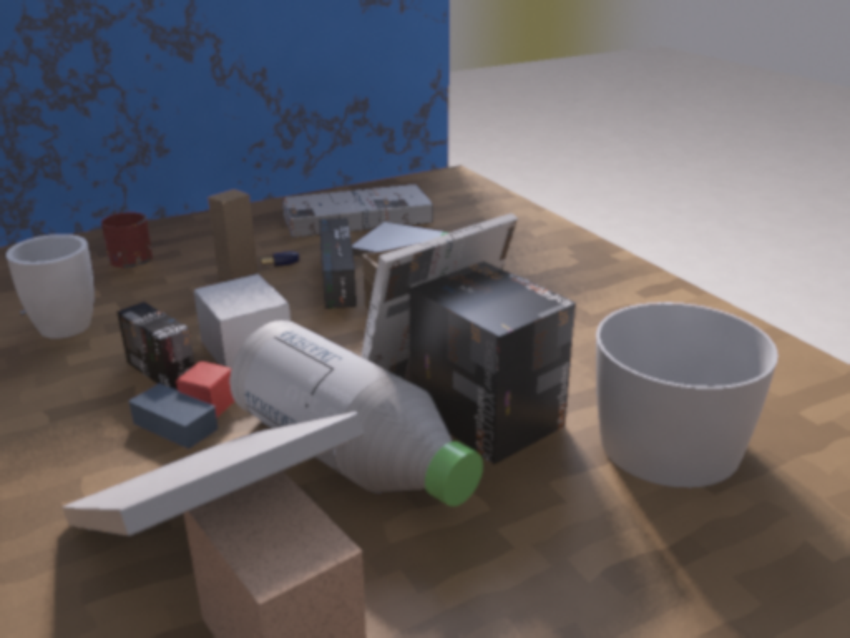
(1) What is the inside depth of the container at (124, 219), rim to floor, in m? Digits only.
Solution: 0.03
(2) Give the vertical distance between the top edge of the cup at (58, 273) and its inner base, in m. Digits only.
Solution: 0.06
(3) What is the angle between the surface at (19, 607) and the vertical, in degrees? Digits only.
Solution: 90
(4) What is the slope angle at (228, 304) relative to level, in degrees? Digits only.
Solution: 0
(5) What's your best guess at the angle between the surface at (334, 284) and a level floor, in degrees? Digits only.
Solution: 90
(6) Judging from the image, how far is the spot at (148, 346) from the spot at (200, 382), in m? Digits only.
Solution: 0.06
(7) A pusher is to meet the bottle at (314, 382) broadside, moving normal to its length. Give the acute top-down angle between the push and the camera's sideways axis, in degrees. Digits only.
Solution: 46
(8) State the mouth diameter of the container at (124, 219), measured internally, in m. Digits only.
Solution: 0.04
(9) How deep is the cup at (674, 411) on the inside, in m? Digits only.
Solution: 0.06
